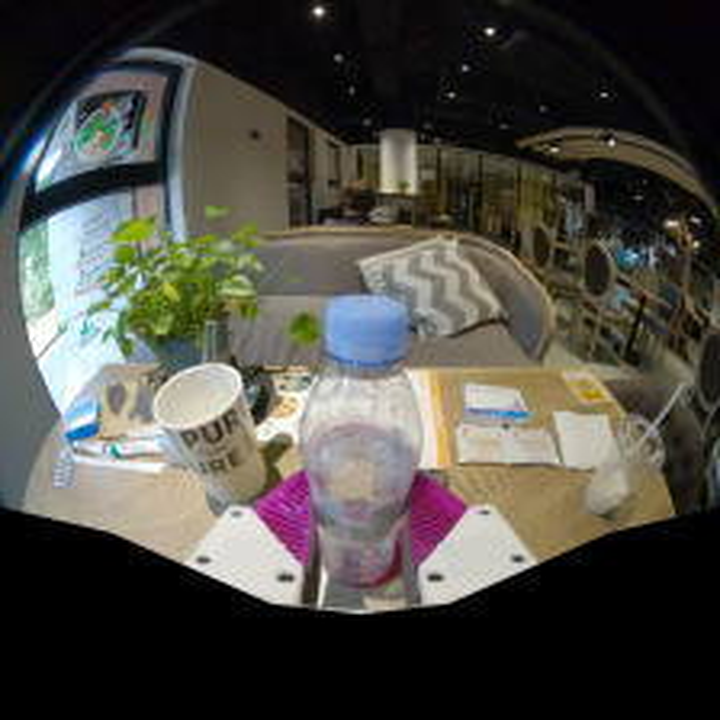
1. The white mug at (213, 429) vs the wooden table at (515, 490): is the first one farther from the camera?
No
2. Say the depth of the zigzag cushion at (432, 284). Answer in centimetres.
103.0 centimetres.
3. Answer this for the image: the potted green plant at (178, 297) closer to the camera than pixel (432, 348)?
Yes
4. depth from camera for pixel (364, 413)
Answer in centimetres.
About 8.6 centimetres.
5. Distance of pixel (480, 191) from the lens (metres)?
4.650 metres, roughly.
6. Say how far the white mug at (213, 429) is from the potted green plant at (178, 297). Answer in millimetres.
The distance is about 196 millimetres.
